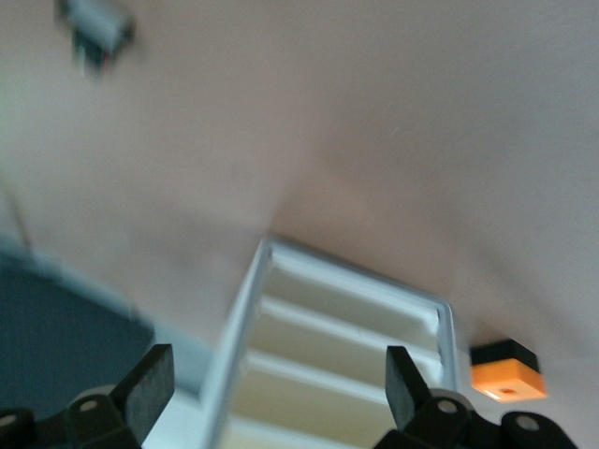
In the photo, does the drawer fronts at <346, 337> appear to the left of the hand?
no
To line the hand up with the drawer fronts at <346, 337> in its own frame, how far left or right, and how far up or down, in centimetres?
6.5 right, then 9.8 down
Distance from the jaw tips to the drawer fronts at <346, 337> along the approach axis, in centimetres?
28.0
